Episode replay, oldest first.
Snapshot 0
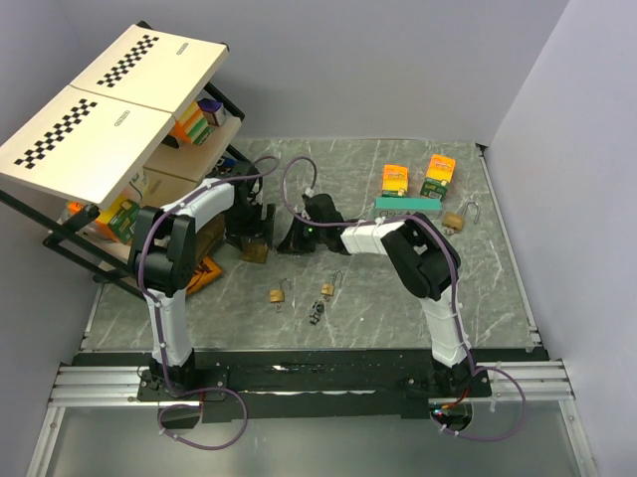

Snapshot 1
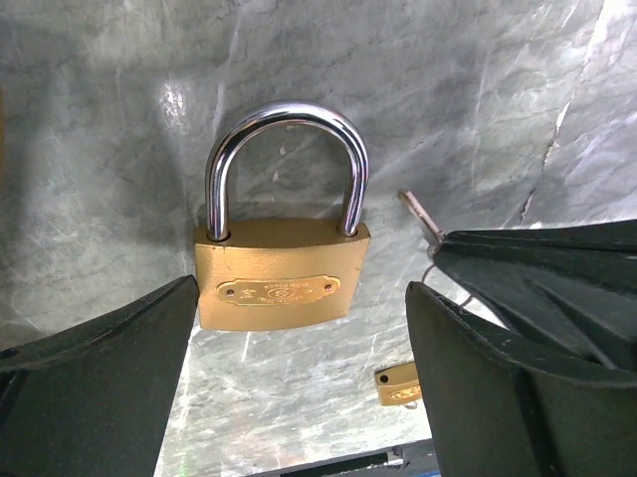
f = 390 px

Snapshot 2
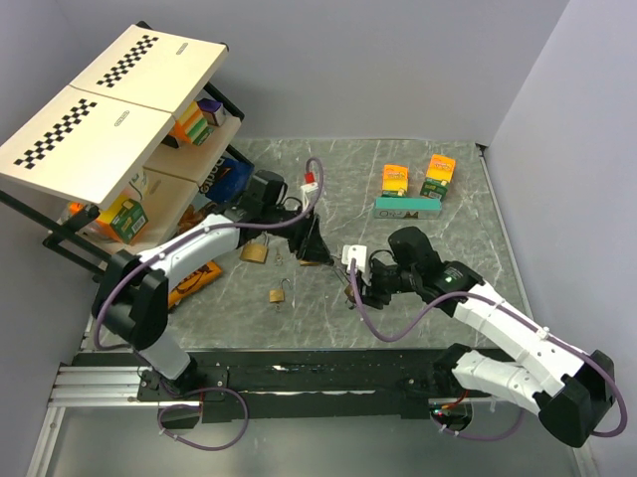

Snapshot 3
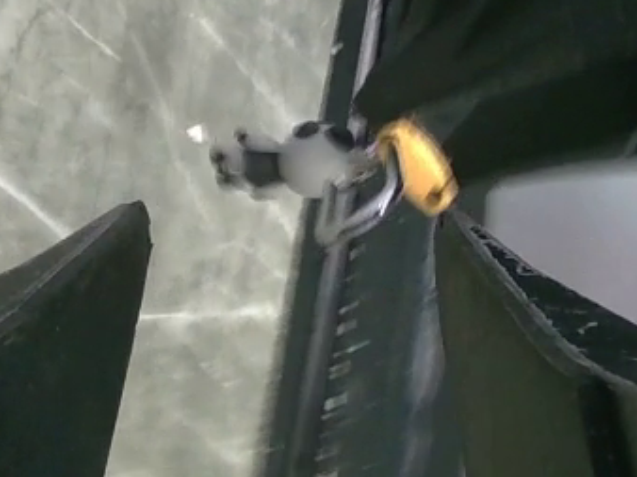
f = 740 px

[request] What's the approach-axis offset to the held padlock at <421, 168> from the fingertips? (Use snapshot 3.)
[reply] 4.8 cm
